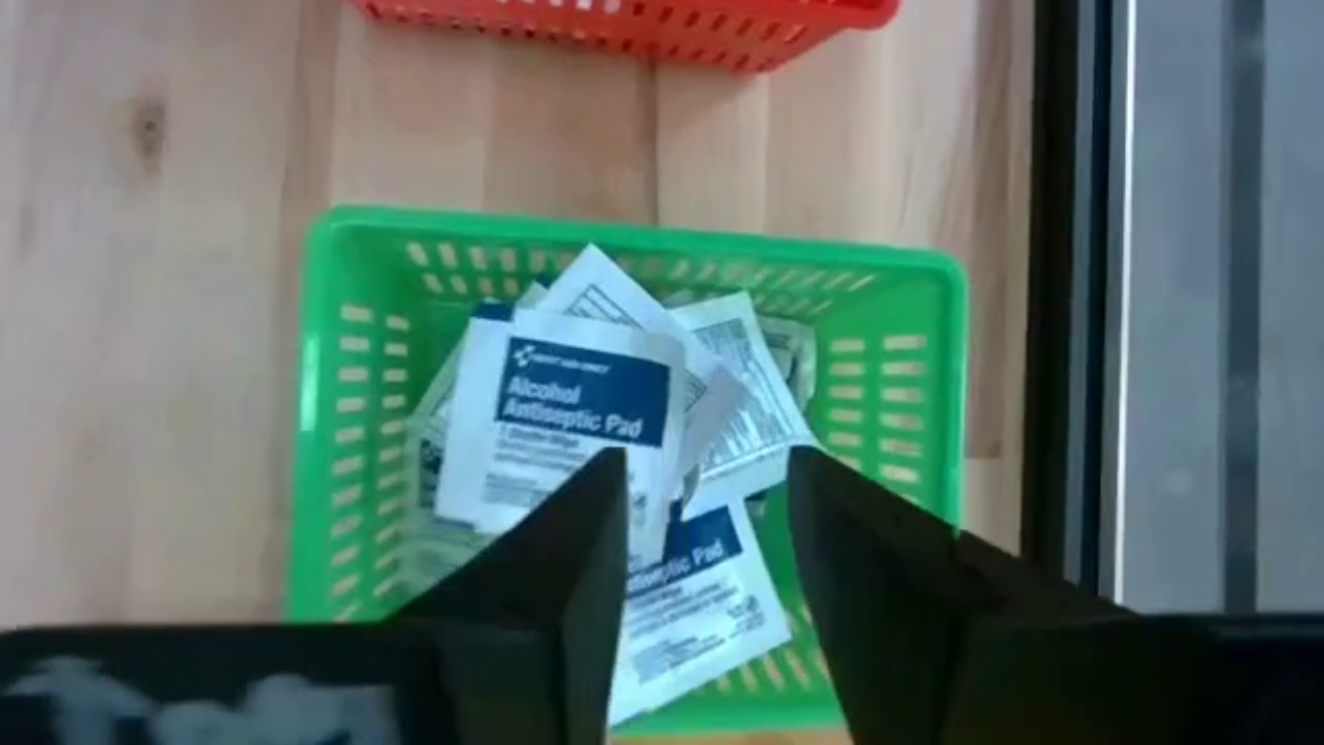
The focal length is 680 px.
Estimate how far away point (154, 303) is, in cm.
18.4
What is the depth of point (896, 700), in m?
0.07
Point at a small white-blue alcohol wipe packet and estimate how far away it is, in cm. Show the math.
Location: (567, 381)
Endpoints: (452, 413), (678, 454)
Span in pixels = √((678 − 452)² + (454 − 413)²) = 230 px
True span ≈ 5.0 cm
Depth = focal length × true span ÷ span in pixels = 680 × 5.0 ÷ 230 = 14.8 cm
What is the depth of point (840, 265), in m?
0.16
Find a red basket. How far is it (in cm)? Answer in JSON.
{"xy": [737, 34], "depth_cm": 17.9}
